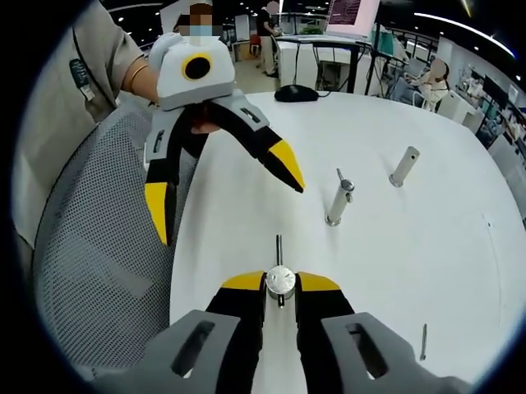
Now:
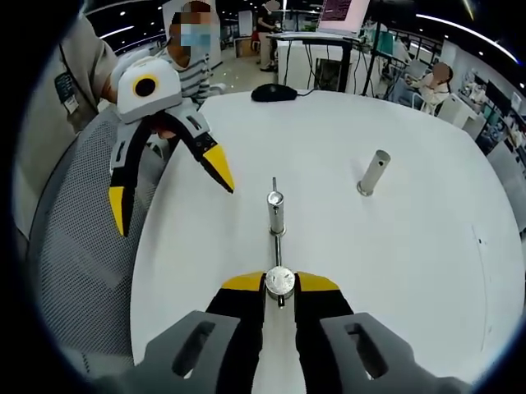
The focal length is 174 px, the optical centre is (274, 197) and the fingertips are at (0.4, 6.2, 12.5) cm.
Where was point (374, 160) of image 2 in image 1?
[407, 155]
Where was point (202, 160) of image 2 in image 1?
[264, 156]
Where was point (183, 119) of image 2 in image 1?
[237, 111]
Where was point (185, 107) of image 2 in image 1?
[236, 99]
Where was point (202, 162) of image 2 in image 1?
[262, 158]
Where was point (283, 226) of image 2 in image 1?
[340, 216]
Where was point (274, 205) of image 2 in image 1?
[347, 192]
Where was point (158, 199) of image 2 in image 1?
[193, 199]
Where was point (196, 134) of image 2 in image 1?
[255, 127]
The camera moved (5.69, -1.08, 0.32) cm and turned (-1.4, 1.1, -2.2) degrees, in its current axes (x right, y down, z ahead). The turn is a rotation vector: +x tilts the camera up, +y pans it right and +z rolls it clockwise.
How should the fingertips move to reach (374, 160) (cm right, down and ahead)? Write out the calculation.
Match in image 1: (407, 155)
Lens distortion: too large to triangulate
Estimated depth ≈ 17.0 cm
Right of the camera ≈ 11.4 cm
Down from the camera ≈ -4.2 cm
Offset = (right, down, depth) - fingertips = (11.4, -4.2, 17.0) - (0.4, 6.2, 12.5) = (11.0, -10.4, 4.5) cm
If I closed now, would that point be between the fingertips? no
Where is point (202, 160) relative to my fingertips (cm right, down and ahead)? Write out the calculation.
Match in image 1: (264, 156)
Lens distortion: too large to triangulate
Estimated depth ≈ 15.4 cm
Right of the camera ≈ -6.9 cm
Down from the camera ≈ -3.6 cm
Offset = (right, down, depth) - fingertips = (-6.9, -3.6, 15.4) - (0.4, 6.2, 12.5) = (-7.3, -9.8, 2.9) cm
If I closed now, would that point be between the fingertips? no
